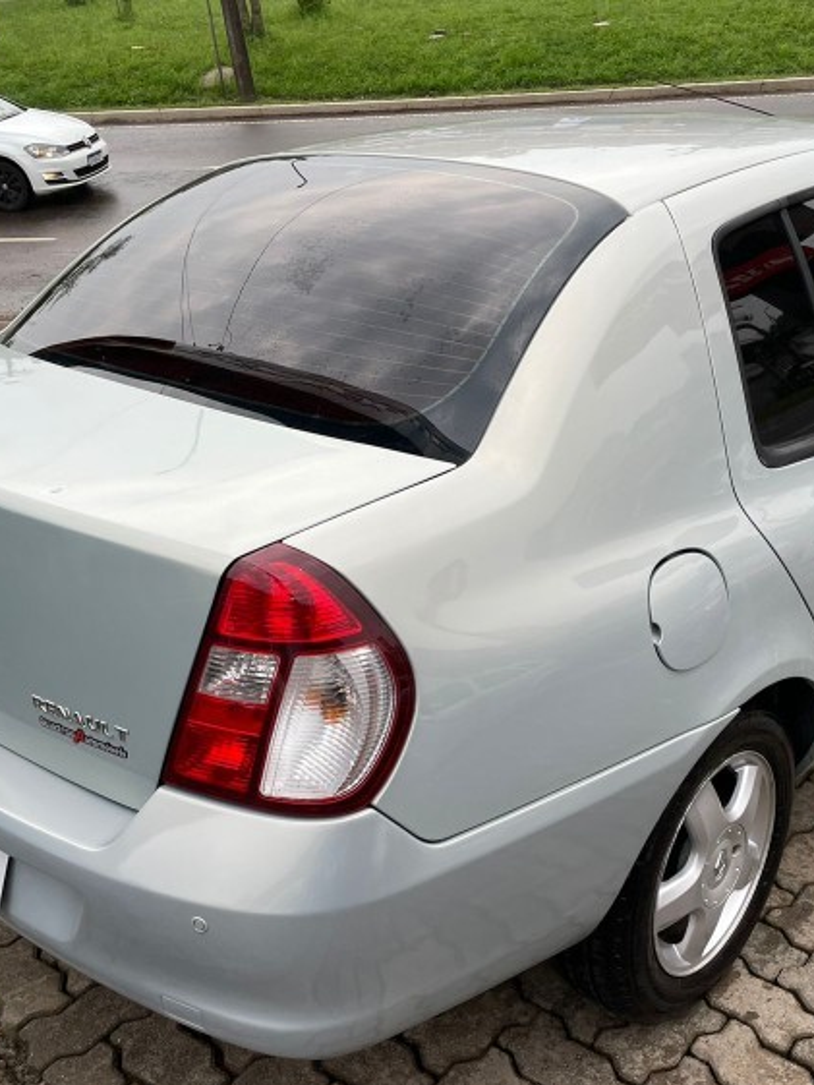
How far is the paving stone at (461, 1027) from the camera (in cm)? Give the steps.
Endpoints: (419, 1055), (526, 1003)
True size ~ 24.6 cm
Apparent size = sqrt((526 - 419)**2 + (1055 - 1003)**2) = 119 px
Focal length ~ 1210 px
Depth = focal length * true size / apparent size = 1210 * 24.6 / 119 = 250.1 cm
